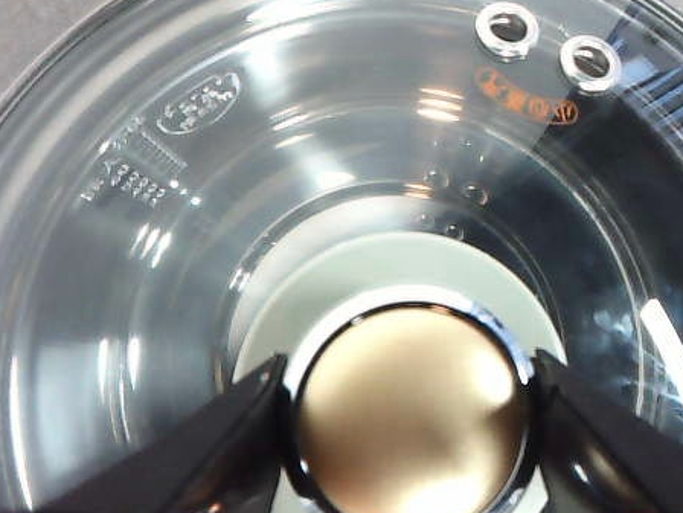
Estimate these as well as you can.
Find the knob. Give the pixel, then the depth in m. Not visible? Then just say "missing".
(412, 428), 0.118 m
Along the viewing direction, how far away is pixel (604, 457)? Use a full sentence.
In this image, the depth of pixel (604, 457) is roughly 0.107 m.
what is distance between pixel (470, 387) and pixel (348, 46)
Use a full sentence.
Pixel (470, 387) and pixel (348, 46) sit about 0.095 m from each other.
